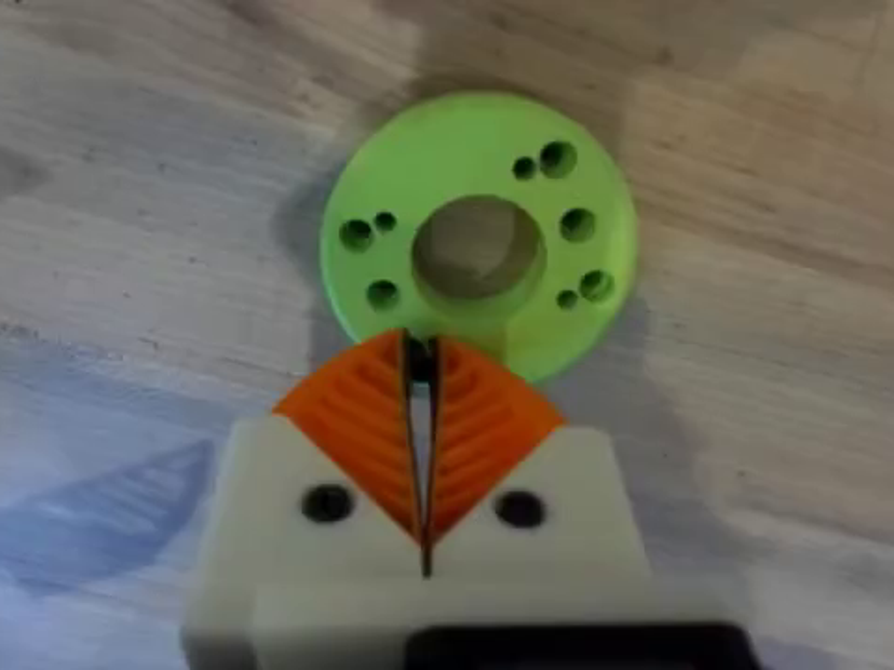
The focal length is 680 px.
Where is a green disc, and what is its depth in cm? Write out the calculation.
Position in the image: (470, 146)
Edge pixels: (331, 193), (634, 264)
Apparent size = √((634 − 331)² + (264 − 193)²) = 311 px
Physical size ≈ 8.6 cm
Distance = focal length × physical size / apparent size = 680 × 8.6 / 311 = 18.8 cm
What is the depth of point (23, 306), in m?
0.219
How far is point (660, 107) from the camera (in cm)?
19.3
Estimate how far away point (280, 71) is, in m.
0.190
